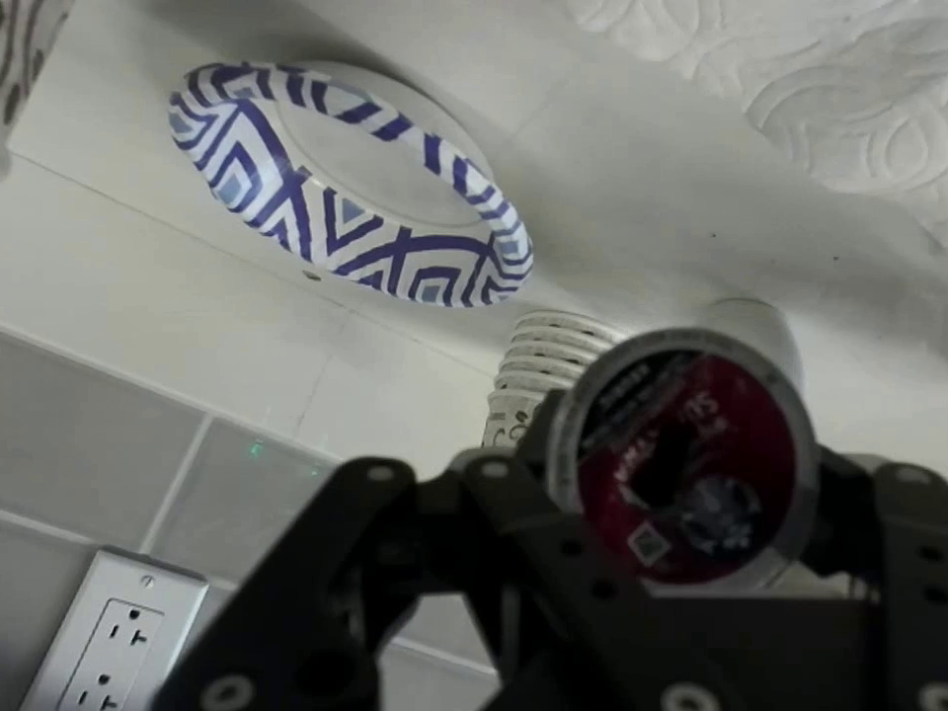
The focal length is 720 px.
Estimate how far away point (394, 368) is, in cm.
54.2
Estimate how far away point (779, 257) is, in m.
0.289
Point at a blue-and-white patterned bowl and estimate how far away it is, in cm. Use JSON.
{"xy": [434, 265], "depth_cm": 34.9}
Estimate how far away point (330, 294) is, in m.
0.514
